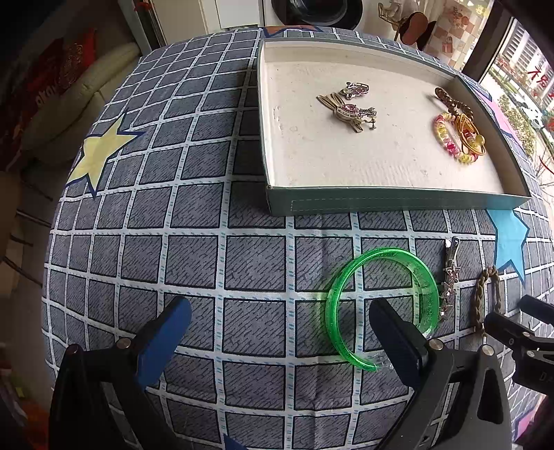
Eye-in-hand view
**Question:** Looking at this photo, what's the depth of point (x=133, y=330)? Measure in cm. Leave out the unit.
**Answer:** 11.5

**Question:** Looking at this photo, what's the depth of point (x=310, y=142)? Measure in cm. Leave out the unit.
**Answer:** 15.0

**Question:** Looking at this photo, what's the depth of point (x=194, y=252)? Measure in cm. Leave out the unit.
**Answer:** 13.1

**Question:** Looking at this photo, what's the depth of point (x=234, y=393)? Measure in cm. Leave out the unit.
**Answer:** 10.4

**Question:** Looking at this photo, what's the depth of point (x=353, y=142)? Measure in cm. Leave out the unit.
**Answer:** 14.9

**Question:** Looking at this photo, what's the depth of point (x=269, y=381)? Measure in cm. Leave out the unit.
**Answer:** 10.7

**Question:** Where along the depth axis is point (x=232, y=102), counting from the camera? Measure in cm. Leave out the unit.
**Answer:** 17.2

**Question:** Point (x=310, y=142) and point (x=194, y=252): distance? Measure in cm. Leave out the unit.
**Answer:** 11.5

